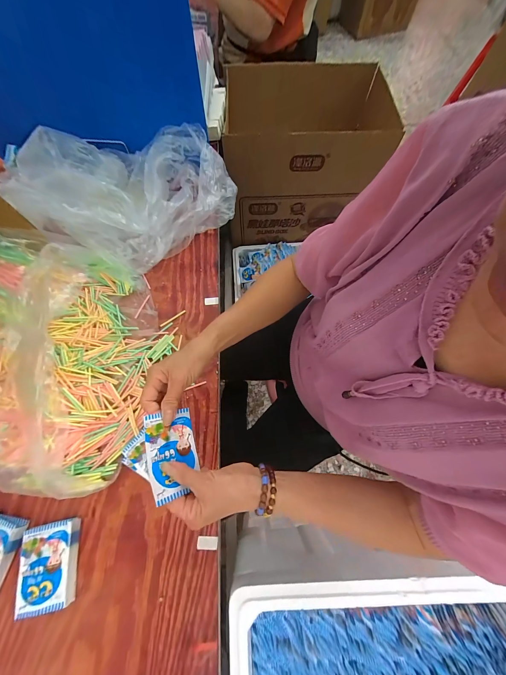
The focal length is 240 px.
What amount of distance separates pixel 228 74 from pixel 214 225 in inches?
23.09

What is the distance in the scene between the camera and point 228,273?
1.083 meters

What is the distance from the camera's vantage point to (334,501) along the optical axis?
0.977 ft

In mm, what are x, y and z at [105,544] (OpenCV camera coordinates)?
(-238, 334, 386)

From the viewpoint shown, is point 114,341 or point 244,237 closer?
point 114,341

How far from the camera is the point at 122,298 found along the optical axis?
52.2cm

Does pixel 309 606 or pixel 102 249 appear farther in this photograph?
pixel 102 249

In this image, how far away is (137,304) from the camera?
1.734 ft

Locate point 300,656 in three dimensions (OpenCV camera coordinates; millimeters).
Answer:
(81, 546, 409)

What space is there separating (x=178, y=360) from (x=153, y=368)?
35 millimetres

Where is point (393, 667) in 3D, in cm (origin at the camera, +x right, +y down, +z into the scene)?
(23.6, 55.4, 40.2)

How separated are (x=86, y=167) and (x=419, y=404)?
69.4cm

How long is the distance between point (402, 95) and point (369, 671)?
2.791 metres

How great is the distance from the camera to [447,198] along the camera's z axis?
0.175 metres

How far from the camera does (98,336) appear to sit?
0.492 m

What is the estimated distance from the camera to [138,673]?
334 mm

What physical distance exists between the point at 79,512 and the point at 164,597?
18.9cm

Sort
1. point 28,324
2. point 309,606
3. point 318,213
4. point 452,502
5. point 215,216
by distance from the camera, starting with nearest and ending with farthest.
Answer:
point 452,502
point 309,606
point 28,324
point 215,216
point 318,213

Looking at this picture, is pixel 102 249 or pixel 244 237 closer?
pixel 102 249

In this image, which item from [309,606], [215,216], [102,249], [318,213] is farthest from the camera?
[318,213]

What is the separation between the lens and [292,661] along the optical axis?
0.407 metres

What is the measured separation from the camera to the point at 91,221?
0.476 m

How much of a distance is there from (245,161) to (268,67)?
37.3 cm
